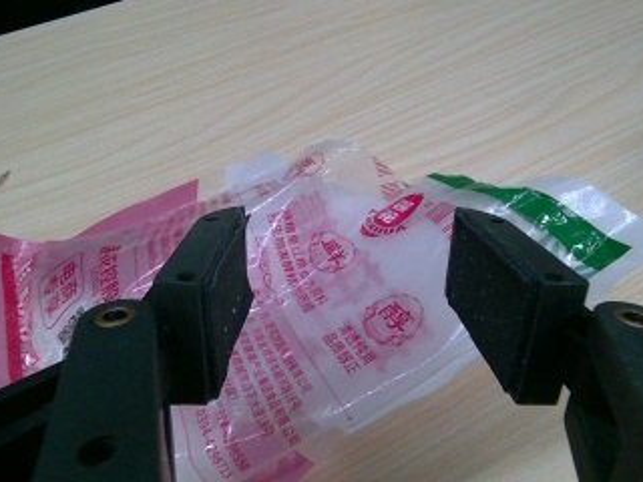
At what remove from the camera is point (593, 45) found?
0.981 ft

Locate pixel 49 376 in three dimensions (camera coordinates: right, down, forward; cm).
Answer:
(-4.5, 2.3, 7.2)

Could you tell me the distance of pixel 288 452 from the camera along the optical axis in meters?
0.121

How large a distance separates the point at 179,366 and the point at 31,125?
0.970 ft

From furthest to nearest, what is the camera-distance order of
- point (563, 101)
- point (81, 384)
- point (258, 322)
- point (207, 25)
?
point (207, 25) > point (563, 101) > point (258, 322) > point (81, 384)

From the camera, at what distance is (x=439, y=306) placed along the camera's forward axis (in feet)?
0.451

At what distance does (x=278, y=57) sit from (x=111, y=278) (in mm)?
228

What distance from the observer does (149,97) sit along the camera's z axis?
30.4 centimetres

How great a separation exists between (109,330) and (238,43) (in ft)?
1.064

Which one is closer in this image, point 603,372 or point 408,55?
point 603,372

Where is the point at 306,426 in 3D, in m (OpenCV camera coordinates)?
(-0.004, 0.053, 0.123)

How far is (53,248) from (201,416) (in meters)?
0.111

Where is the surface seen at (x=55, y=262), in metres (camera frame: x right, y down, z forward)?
(-0.108, 0.009, 0.176)

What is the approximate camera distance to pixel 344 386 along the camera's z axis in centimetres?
12.8

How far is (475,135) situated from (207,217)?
0.195m

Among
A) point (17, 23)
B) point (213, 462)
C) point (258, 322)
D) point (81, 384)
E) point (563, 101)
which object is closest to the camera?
point (81, 384)

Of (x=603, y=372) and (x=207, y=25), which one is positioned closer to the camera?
(x=603, y=372)

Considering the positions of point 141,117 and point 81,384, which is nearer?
point 81,384

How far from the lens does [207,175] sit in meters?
0.249

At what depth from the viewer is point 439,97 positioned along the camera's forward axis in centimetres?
27.6

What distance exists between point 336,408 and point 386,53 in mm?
267

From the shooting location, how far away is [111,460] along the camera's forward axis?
1.87 inches

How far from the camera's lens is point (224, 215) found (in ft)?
0.343
